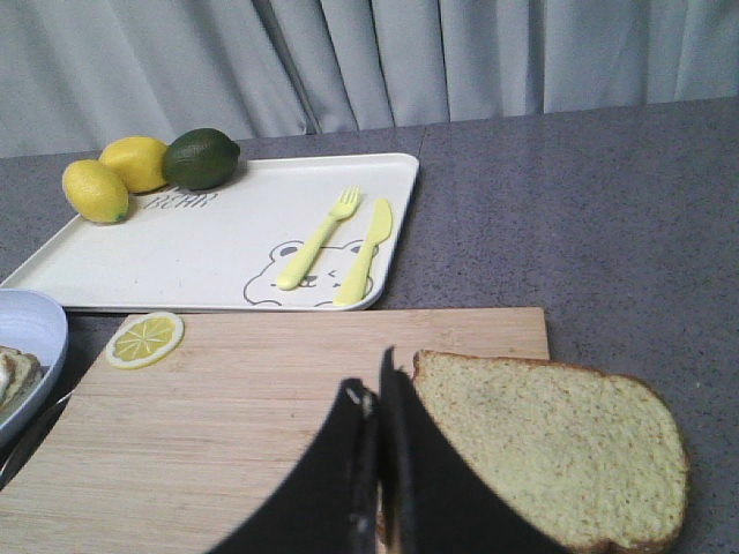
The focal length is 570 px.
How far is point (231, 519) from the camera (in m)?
0.308
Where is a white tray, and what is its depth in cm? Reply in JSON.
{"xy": [206, 251], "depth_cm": 56.0}
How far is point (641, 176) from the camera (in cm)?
54.4
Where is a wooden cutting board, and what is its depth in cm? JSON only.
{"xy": [163, 453], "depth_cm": 35.1}
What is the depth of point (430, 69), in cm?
68.3
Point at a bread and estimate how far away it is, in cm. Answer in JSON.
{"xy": [575, 444], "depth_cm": 29.0}
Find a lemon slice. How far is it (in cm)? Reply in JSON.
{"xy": [150, 335], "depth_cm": 43.9}
